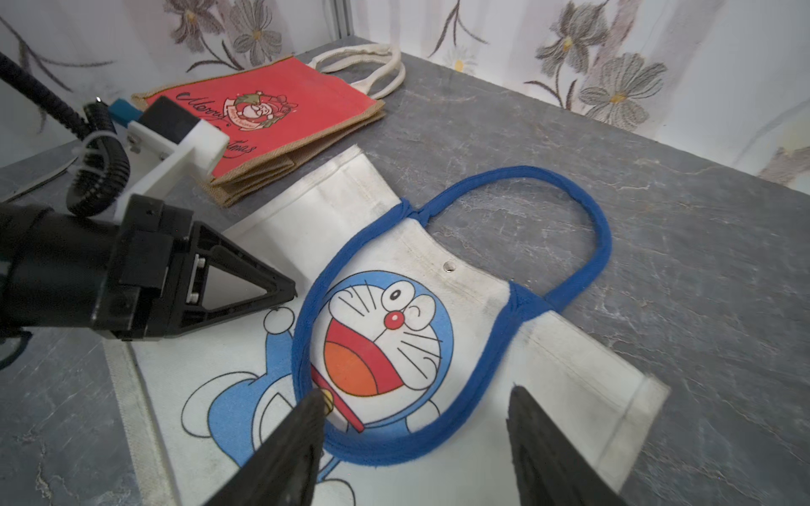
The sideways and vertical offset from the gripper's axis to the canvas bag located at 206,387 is 15.0 centimeters to the left and 8.9 centimeters down.
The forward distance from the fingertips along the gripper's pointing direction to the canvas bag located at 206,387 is 7.7 centimeters.
